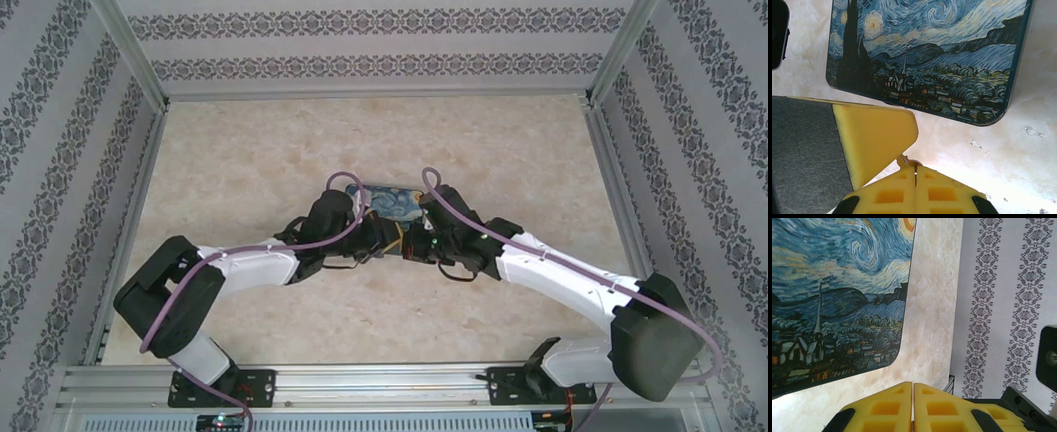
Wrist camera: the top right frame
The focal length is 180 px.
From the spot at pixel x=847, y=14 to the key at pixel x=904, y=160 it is 15 centimeters.
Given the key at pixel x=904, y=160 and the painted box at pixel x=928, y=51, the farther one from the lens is the painted box.
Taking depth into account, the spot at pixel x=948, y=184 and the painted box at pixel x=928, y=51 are 9 centimeters apart.
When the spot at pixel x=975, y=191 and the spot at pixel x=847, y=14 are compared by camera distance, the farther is the spot at pixel x=847, y=14.
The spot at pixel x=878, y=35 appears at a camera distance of 15 centimeters.
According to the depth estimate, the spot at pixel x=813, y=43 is 33 centimeters from the camera.
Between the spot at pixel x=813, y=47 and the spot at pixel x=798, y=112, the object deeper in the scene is the spot at pixel x=813, y=47.
